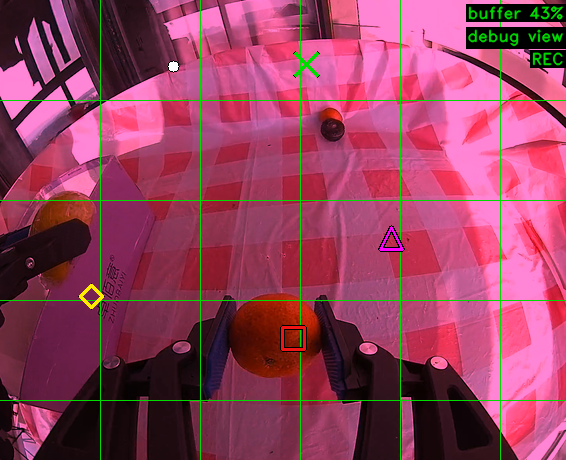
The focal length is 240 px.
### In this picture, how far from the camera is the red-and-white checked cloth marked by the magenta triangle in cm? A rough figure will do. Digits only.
25

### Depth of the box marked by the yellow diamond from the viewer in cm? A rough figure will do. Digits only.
17

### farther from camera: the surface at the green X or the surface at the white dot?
surface at the white dot

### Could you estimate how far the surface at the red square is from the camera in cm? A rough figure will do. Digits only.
9

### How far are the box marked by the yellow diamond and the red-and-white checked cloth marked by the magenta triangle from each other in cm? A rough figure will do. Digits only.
32

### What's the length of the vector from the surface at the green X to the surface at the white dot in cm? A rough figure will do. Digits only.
43

